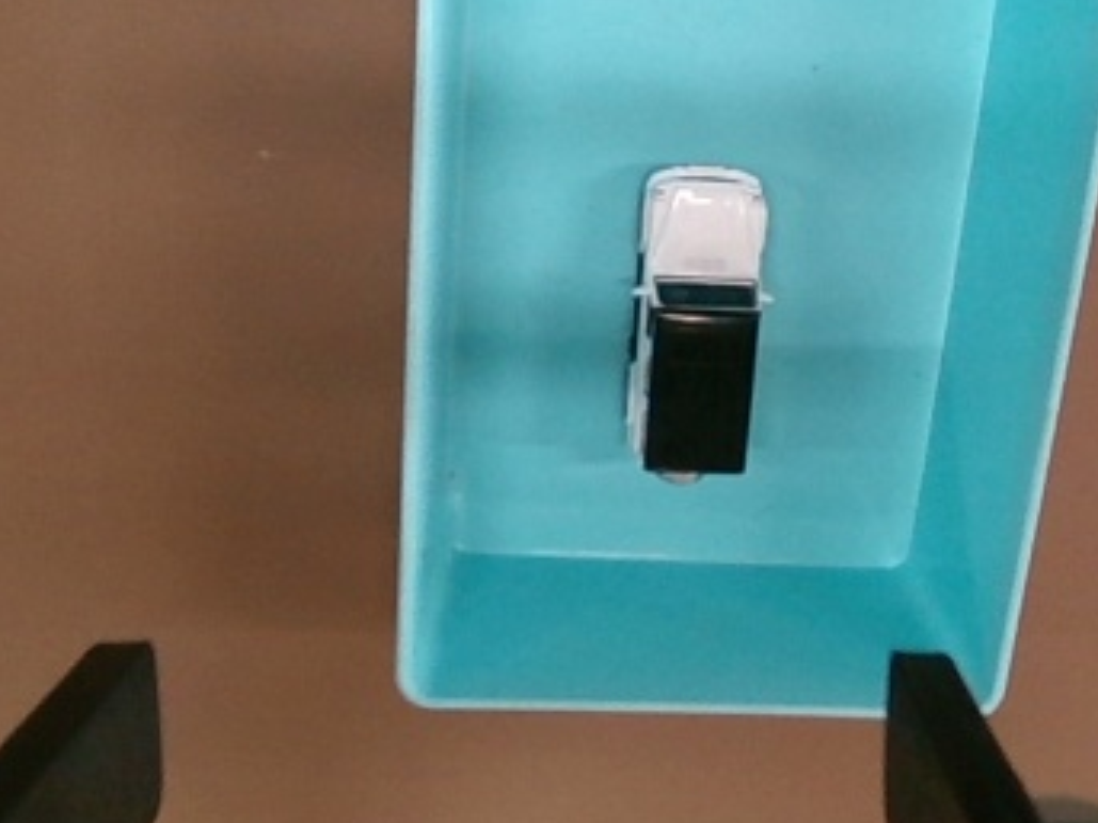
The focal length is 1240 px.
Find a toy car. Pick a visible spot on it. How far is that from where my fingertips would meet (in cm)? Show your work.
Where the fingertips would meet: at (534, 683), depth: about 16.4 cm
Toy car: at (705, 212), depth: about 49.6 cm
Ahead = object depth - fingertip depth = 49.6 - 16.4 = 33.2 cm
Right of the fingertips: about 4.7 cm
Down from the fingertips: about -6.8 cm
Straight-line distance = sqrt(ahead^2 + right^2 + down^2) = sqrt(33.2^2 + 4.7^2 + (-6.8)^2) = 34.2 cm
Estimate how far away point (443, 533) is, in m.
0.54
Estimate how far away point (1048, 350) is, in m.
0.46
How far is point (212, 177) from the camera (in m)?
0.52
